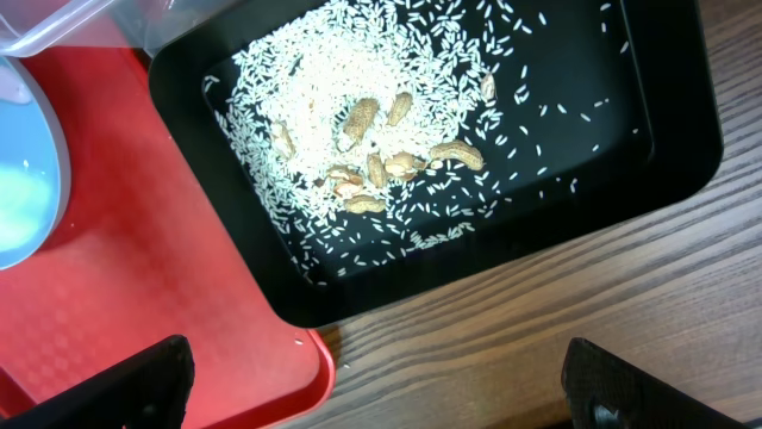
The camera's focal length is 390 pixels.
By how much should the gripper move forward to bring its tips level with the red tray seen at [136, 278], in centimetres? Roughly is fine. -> 17
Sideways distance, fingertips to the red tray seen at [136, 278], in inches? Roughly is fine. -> left: 7
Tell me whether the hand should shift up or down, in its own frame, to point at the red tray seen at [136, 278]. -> down
